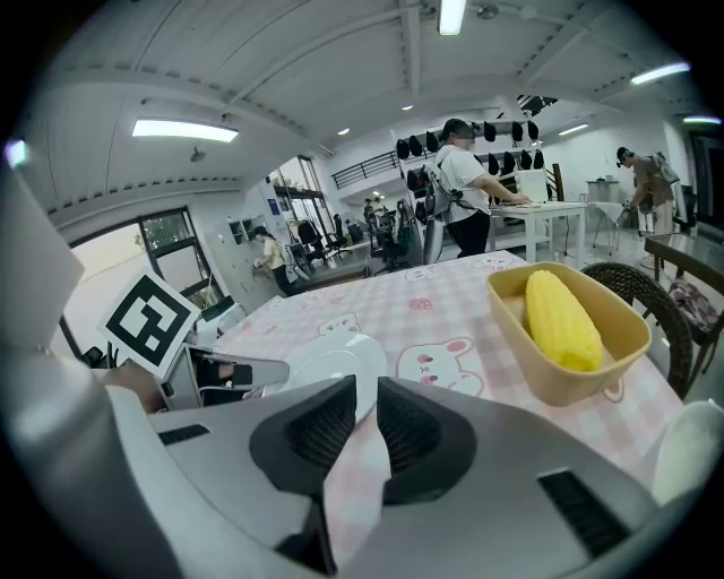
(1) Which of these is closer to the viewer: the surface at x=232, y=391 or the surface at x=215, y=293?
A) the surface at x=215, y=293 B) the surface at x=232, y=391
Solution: B) the surface at x=232, y=391
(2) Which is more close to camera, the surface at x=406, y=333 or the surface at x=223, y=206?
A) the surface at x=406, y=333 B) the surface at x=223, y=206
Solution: A) the surface at x=406, y=333
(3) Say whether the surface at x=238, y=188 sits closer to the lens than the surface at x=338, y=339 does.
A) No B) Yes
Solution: A) No
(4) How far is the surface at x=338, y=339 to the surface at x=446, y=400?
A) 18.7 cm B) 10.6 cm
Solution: A) 18.7 cm
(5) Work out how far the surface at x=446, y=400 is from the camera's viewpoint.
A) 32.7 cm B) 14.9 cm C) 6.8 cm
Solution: C) 6.8 cm
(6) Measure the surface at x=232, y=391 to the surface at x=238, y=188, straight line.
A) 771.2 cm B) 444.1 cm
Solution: B) 444.1 cm
